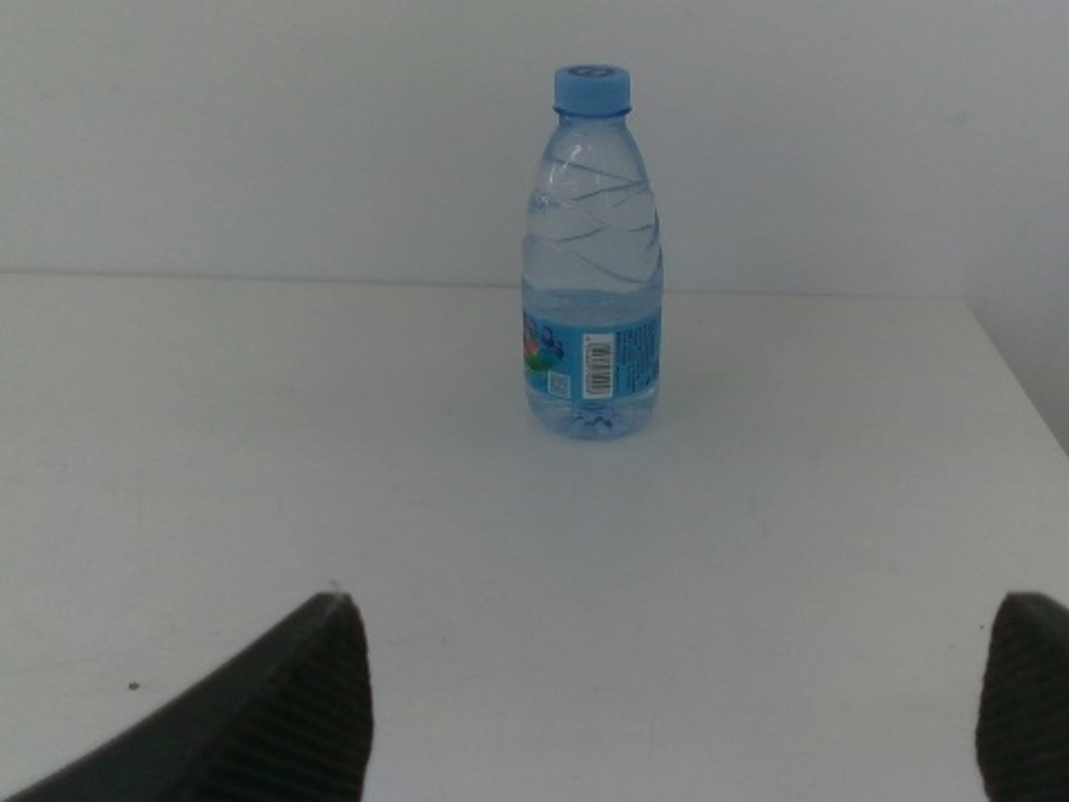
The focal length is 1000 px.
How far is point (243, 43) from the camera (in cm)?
56.7
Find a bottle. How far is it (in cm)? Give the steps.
Pixel: (591, 279)
Opposite edges: (592, 65), (592, 437)
Span in pixels = 437 − 65 = 372 px
Actual span ≈ 16.6 cm
Depth = focal length × actual span ÷ span in pixels = 1000 × 16.6 ÷ 372 = 44.6 cm
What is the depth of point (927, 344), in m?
0.58
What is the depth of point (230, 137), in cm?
59.4
